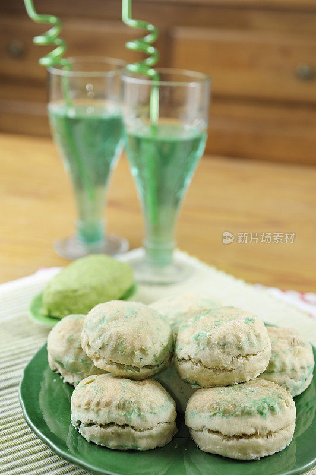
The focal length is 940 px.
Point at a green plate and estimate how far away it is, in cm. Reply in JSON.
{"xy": [53, 320], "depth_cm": 68.5}
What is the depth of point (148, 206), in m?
0.792
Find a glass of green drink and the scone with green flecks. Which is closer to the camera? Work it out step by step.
Glass of green drink: at (164, 159), depth: about 76.3 cm
Scone with green flecks: at (242, 420), depth: about 53.1 cm
Compare the depths: 53.1 < 76.3
Closer: scone with green flecks
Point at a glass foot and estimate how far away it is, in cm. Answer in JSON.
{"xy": [84, 250], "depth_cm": 83.9}
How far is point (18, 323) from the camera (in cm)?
70.0
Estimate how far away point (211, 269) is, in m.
0.807
